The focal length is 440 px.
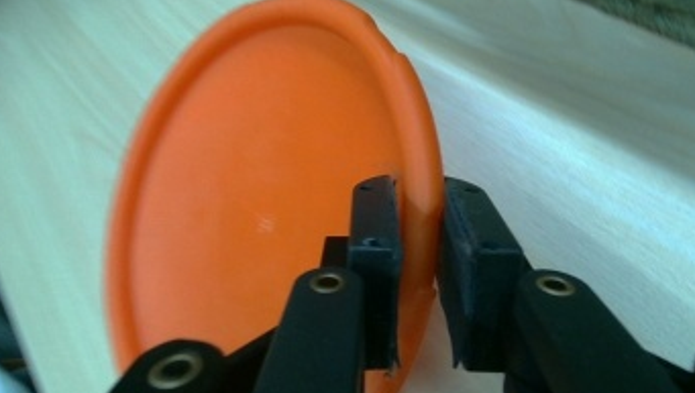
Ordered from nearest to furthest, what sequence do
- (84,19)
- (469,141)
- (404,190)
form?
1. (404,190)
2. (469,141)
3. (84,19)

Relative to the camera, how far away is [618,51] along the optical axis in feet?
0.47

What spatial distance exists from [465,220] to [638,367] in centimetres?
3.7

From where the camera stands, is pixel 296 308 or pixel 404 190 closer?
pixel 296 308

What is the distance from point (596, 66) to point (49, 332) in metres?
0.24

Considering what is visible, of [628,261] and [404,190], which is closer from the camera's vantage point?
[404,190]

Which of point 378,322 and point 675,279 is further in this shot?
point 675,279

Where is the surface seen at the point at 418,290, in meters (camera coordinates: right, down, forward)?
(0.015, 0.019, 0.090)

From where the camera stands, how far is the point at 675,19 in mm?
131

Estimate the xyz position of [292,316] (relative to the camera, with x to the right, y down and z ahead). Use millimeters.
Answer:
(-8, 17, 63)

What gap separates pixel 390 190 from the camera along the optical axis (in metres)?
0.10

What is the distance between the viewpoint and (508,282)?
0.07 metres

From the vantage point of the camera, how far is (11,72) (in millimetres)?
292

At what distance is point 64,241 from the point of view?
216 millimetres

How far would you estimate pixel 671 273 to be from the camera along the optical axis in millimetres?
119

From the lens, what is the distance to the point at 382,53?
0.11 m

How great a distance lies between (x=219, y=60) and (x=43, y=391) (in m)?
0.15

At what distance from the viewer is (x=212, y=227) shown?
17.7 cm

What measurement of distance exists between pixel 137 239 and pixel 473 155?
143 mm

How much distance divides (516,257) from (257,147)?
0.12m

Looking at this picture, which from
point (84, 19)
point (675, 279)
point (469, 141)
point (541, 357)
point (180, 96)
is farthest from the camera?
point (84, 19)

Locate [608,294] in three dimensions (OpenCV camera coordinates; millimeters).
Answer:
(74, 28, 123)

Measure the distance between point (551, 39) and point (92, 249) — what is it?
0.699 ft
